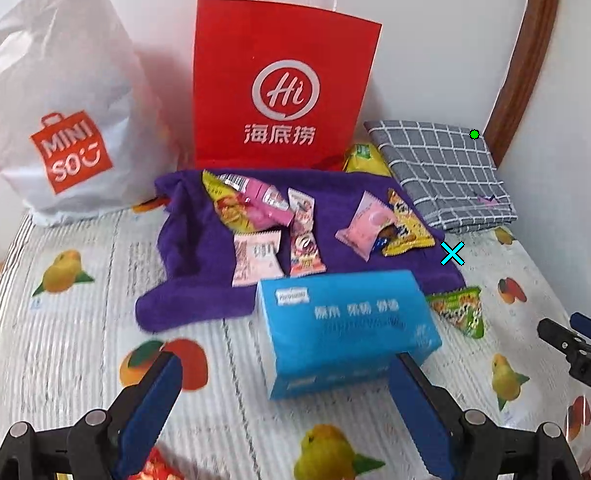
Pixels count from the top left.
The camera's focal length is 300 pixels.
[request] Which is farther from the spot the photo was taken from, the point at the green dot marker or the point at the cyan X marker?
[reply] the point at the green dot marker
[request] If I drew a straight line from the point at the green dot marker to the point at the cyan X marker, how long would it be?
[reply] around 0.357 meters
